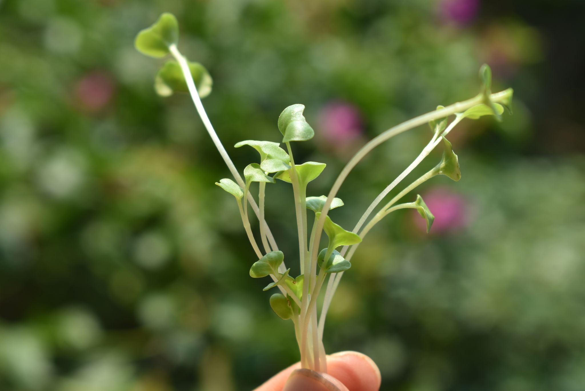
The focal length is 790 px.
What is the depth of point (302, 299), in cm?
21.6
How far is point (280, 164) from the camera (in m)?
0.204
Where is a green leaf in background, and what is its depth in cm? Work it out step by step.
Position in the image: (177, 79)
Edge pixels: (154, 79), (212, 80)
Span in pixels = sqrt((212 - 154)^2 + (80 - 79)^2) = 58 px
True span ≈ 1.9 cm
Distance = focal length * true span / span in pixels = 790 * 1.9 / 58 = 25.9 cm
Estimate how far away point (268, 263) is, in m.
0.205
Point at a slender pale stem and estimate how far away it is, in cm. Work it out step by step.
Position in the image: (216, 138)
Edge pixels: (170, 46), (275, 250)
Span in pixels = sqrt((275 - 170)^2 + (250 - 46)^2) = 229 px
True span ≈ 6.6 cm
Distance = focal length * true span / span in pixels = 790 * 6.6 / 229 = 22.8 cm
